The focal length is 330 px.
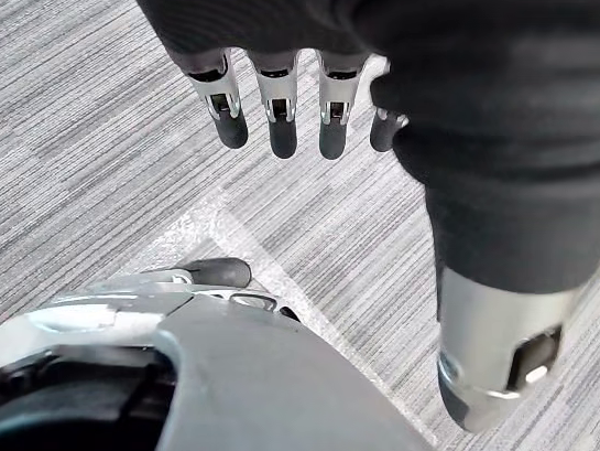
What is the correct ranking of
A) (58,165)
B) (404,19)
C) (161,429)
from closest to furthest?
(404,19) < (161,429) < (58,165)

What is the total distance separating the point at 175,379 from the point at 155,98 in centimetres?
60.4

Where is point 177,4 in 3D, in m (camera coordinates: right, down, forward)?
(-0.028, -0.051, 0.081)

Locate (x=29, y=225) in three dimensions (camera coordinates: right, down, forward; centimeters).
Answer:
(-43.0, 0.1, 55.3)

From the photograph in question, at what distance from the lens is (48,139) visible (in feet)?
1.887

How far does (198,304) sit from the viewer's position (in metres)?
0.177

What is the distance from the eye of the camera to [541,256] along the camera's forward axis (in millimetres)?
62

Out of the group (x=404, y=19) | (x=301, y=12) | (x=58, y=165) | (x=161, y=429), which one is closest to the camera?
(x=404, y=19)

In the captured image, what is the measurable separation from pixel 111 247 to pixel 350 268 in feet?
1.347

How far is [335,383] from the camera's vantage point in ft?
0.376

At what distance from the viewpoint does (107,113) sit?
1.946ft

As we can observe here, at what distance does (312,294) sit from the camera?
1.987ft

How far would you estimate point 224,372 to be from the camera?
11.2 centimetres

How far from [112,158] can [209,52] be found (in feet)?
1.855

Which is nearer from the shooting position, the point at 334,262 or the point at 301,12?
the point at 301,12

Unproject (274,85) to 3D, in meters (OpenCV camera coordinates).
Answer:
(-0.011, -0.061, 0.149)

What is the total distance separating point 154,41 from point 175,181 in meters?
0.257

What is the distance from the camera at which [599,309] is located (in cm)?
71.5

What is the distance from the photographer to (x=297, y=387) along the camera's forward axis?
106mm

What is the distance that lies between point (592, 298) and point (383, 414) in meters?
0.881

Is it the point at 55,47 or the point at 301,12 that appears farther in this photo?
the point at 55,47

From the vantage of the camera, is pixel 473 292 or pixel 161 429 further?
pixel 161 429

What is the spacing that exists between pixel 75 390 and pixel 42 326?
0.081m
